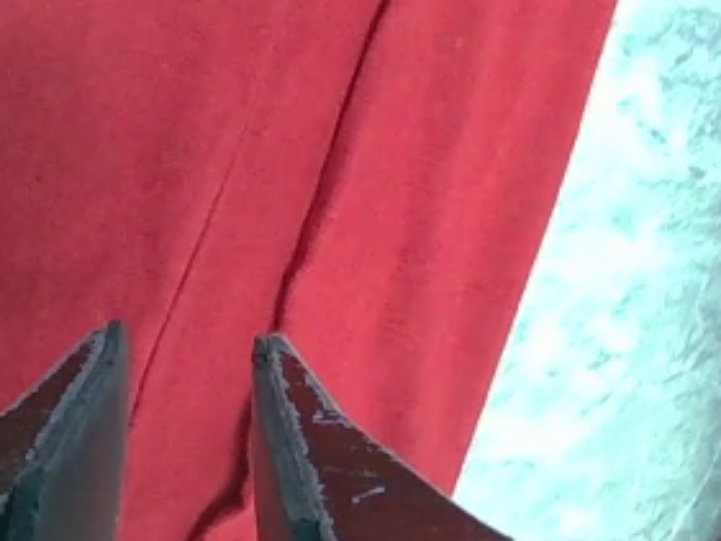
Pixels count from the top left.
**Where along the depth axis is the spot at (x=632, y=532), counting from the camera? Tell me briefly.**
Approximately 48.2 centimeters.

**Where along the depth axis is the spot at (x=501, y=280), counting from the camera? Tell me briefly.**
Approximately 35.3 centimeters.

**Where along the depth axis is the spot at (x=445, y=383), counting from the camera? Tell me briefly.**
Approximately 34.5 centimeters.

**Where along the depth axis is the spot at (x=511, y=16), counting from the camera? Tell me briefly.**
Approximately 32.7 centimeters.

